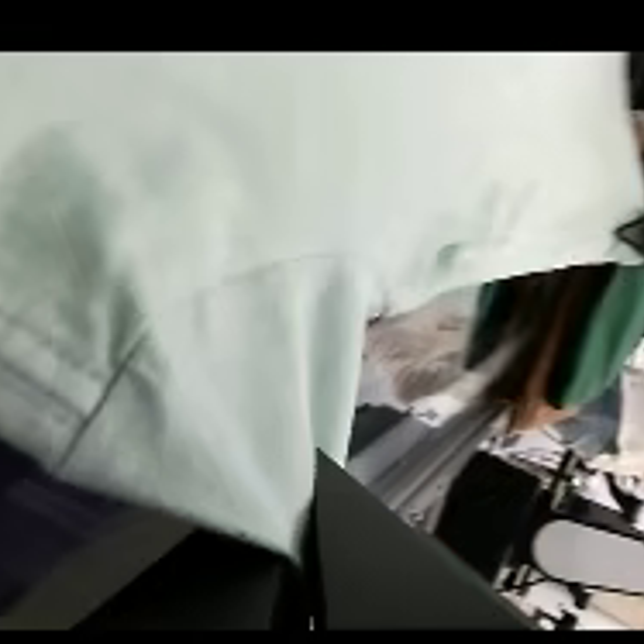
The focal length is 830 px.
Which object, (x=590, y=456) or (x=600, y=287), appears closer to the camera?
(x=600, y=287)

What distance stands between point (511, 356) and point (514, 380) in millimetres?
67

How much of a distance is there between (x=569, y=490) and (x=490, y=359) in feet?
7.288

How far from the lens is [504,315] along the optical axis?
2.791 ft

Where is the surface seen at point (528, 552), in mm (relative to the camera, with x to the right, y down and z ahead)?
(189, 212, 755)

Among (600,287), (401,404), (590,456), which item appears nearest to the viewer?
(401,404)

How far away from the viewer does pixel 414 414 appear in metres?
0.646

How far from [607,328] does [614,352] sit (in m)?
0.058

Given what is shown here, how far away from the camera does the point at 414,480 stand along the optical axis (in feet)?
2.253

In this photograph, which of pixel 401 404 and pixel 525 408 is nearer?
pixel 401 404

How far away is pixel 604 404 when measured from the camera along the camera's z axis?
6.727ft

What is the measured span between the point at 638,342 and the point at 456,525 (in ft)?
1.280

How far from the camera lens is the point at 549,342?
891 millimetres

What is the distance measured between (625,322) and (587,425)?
121.7 cm

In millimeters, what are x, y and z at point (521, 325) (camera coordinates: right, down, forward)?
(209, 4, 874)

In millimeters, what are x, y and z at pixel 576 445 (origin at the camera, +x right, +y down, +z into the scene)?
(643, 314, 2093)

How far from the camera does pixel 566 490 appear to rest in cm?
276.6

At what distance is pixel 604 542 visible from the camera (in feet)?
2.425

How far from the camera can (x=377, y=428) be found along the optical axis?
587 millimetres

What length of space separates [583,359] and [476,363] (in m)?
0.191

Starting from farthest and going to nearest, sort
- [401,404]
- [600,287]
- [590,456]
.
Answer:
[590,456], [600,287], [401,404]

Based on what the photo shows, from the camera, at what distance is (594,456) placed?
2.076m

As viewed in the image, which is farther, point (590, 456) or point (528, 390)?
point (590, 456)
